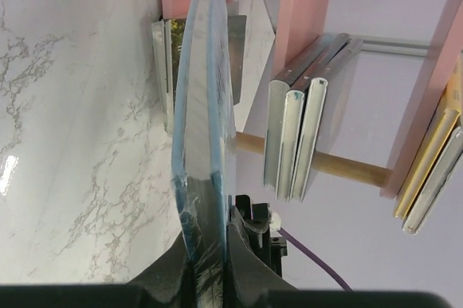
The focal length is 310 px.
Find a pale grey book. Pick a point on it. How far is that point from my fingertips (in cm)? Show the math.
Where the fingertips would meet: at (209, 230), depth: about 14.9 cm
Pale grey book: at (437, 180), depth: about 32.7 cm
Ahead = object depth - fingertip depth = 32.7 - 14.9 = 17.8 cm
Right of the fingertips: about 24.0 cm
Down from the fingertips: about -3.1 cm
Total distance = sqrt(ahead^2 + right^2 + down^2) = sqrt(17.8^2 + 24.0^2 + (-3.1)^2) = 30.0 cm
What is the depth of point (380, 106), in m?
0.76
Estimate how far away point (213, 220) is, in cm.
9.1
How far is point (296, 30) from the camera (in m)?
0.38
